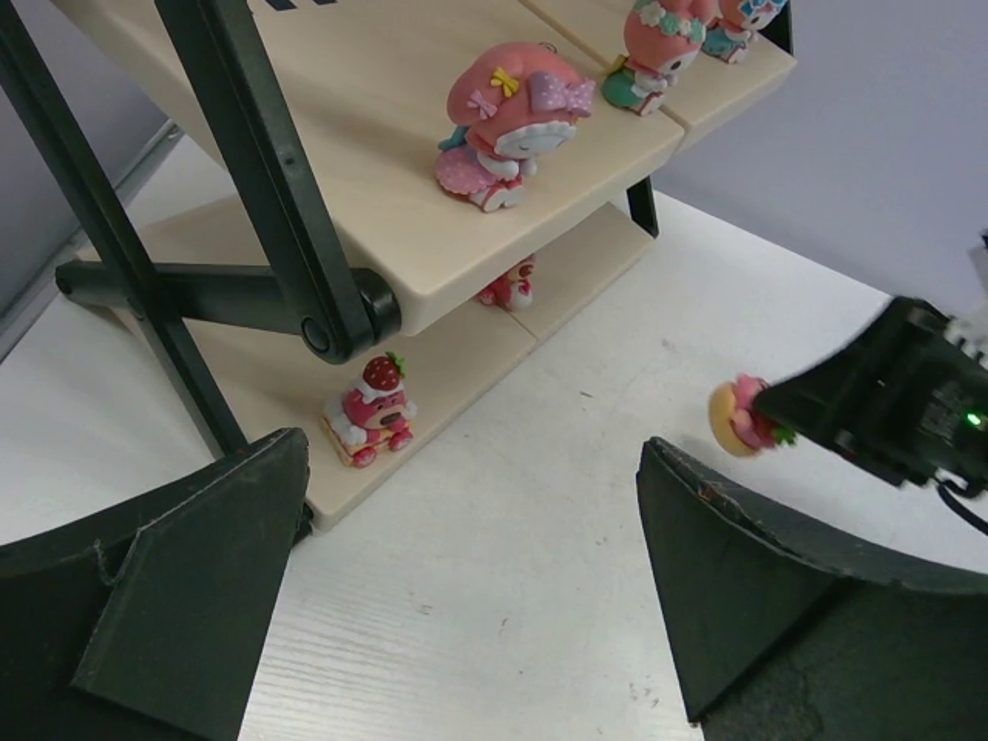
(1) In the camera image, the strawberry-topped bear located at x=365, y=420 is present on which side of the pink toy located at x=516, y=104: right or left?
Options: left | right
Solution: left
(2) In this photo, which edge of the strawberry-topped bear located at x=365, y=420 faces toward the pink toy located at x=516, y=104: left or right?
Options: right | left
Solution: right
(3) Would the camera flash's light be weaker by the time it reached the strawberry-topped bear located at x=365, y=420 than at the pink toy located at x=516, y=104?
Options: yes | no
Solution: yes
